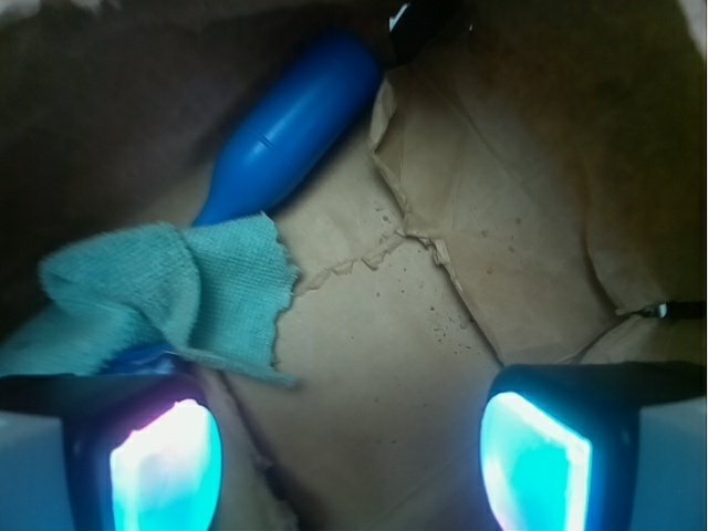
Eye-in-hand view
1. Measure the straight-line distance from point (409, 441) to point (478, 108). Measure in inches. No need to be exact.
6 in
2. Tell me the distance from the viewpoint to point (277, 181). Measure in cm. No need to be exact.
15 cm
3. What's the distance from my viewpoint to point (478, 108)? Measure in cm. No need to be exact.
16 cm
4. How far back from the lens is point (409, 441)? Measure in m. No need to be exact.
0.15 m
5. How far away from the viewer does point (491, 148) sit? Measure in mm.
164 mm
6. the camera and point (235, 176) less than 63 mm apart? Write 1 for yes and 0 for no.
0
